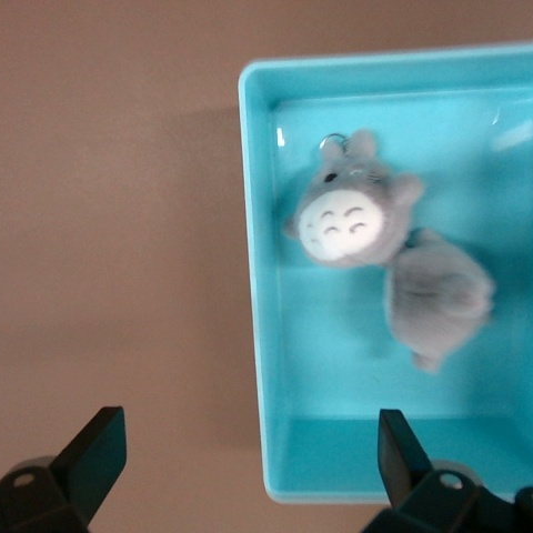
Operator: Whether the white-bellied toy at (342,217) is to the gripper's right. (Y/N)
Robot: Y
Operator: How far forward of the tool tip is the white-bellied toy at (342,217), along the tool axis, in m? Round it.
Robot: 0.16 m more.
